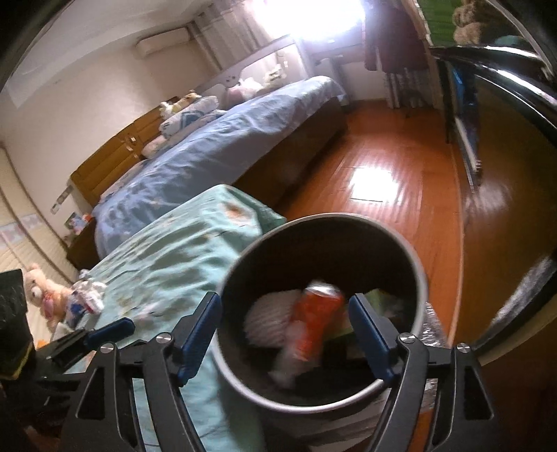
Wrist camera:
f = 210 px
### What's the range from the camera to the spot at pixel 337,66? Reply in plain English.
Along the camera's viewing axis, the spot at pixel 337,66 is 1655 millimetres out.

### What's the range from the camera to the spot at pixel 121,325? Reply in plain English.
Along the camera's viewing axis, the spot at pixel 121,325 is 151 millimetres out.

### What's the range from the camera to the spot at pixel 341,257? Reply in plain English.
Along the camera's viewing axis, the spot at pixel 341,257 is 255 millimetres out.

